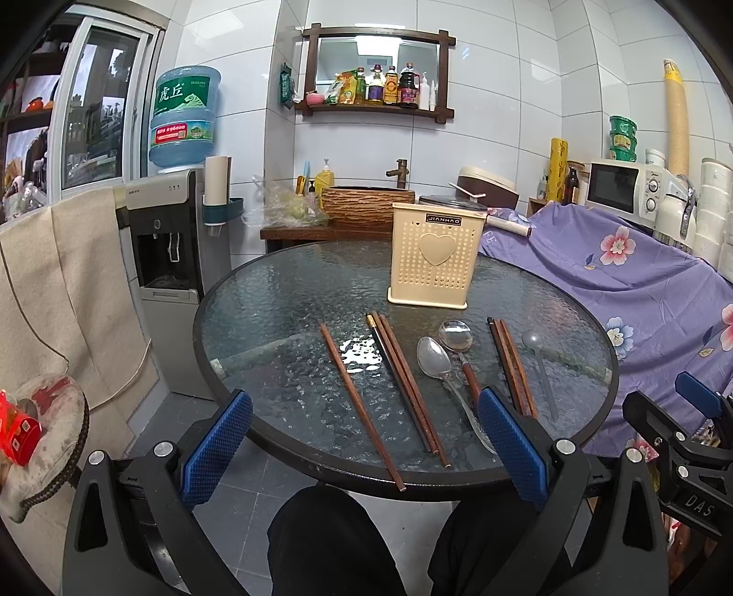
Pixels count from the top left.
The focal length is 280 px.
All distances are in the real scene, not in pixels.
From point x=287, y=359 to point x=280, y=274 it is 293 millimeters.
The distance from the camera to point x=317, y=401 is 258 millimeters.
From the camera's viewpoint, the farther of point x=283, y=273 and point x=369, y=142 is point x=369, y=142.
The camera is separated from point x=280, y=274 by 561 millimeters.
